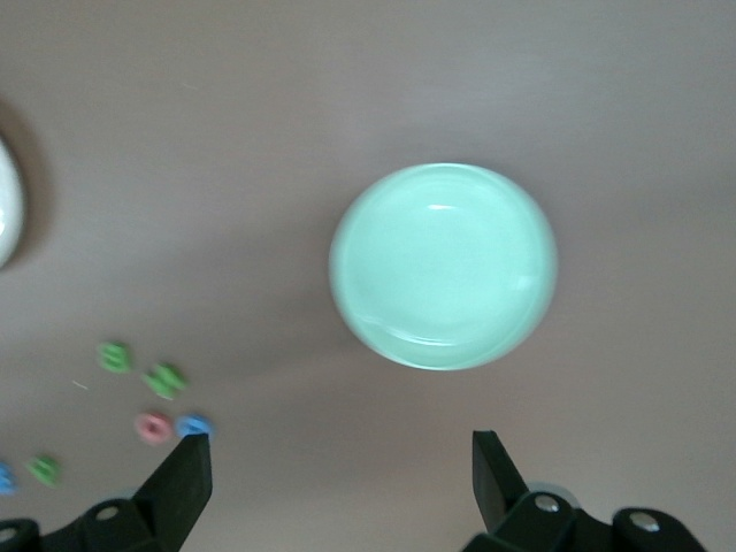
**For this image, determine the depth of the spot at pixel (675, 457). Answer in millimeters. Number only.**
468

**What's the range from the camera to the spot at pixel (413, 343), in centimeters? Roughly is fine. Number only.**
45

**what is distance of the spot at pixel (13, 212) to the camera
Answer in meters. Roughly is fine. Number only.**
0.44

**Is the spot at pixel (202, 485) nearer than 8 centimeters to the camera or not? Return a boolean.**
false

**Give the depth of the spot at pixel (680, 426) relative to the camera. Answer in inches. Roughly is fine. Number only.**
18

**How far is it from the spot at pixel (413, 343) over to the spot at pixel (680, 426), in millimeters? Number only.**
293

